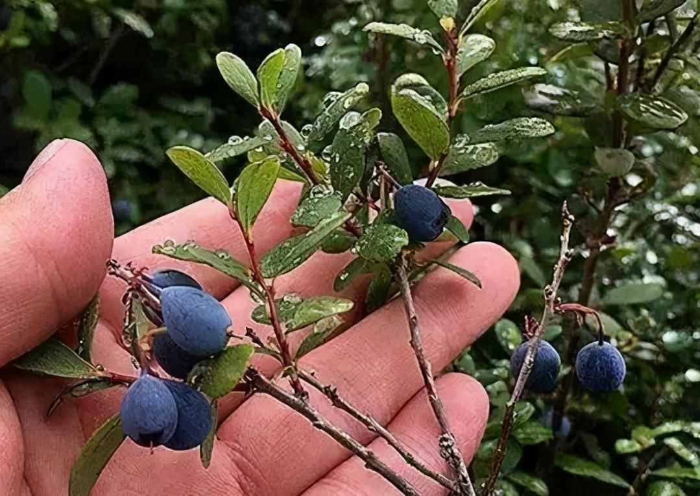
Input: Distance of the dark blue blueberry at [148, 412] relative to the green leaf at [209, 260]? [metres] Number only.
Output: 0.03
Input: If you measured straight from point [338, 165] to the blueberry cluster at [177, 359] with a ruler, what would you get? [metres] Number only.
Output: 0.05
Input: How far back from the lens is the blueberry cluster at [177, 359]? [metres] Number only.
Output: 0.21
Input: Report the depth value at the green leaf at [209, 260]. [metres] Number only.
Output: 0.22
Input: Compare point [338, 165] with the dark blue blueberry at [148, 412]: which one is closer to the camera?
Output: dark blue blueberry at [148, 412]
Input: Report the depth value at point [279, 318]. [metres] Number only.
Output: 0.22
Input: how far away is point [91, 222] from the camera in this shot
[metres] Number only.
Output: 0.24
